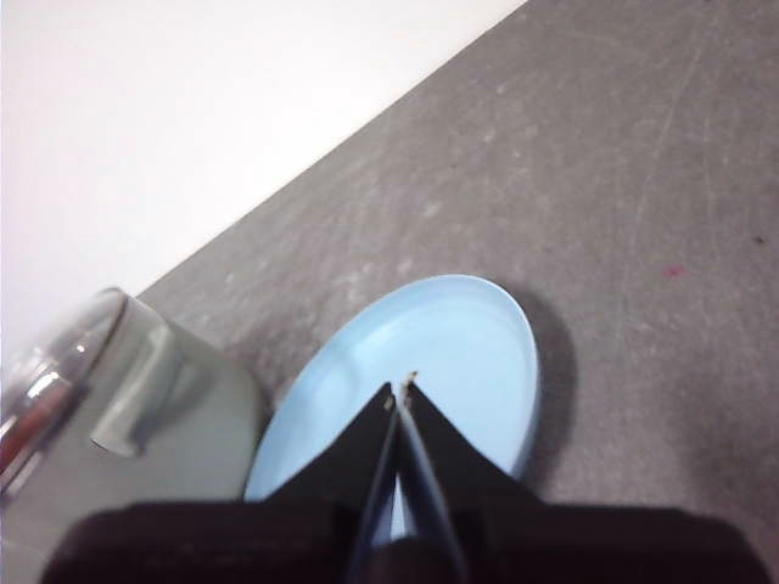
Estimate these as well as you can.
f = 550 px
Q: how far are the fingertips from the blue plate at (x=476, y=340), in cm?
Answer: 18.9 cm
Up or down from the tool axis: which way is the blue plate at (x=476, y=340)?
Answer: down
